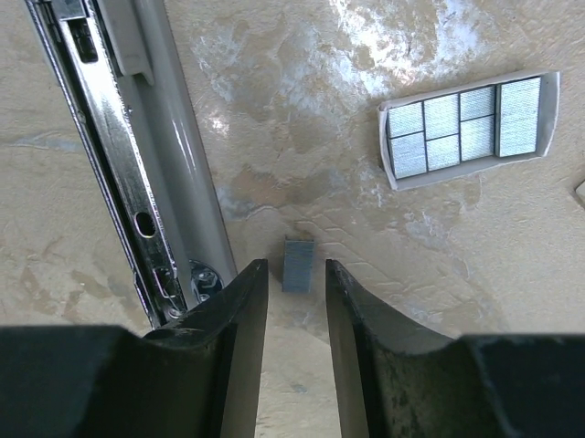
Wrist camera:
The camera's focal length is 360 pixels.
Find the distance between pixel 70,318 and the camera.
A. 269 millimetres
B. 170 millimetres
C. 108 millimetres
D. 424 millimetres
-> B. 170 millimetres
Quick one: depth of pixel 63,60?
A. 50 millimetres
B. 97 millimetres
-> B. 97 millimetres
Do you think pixel 536,123 or pixel 446,360 is closer to the camera?
A. pixel 536,123
B. pixel 446,360
-> B. pixel 446,360
Depth to pixel 17,51, please.
A. 118 millimetres
B. 239 millimetres
-> A. 118 millimetres
What's the distance between pixel 244,199 and pixel 446,360?
A. 118 millimetres
B. 191 millimetres
-> A. 118 millimetres
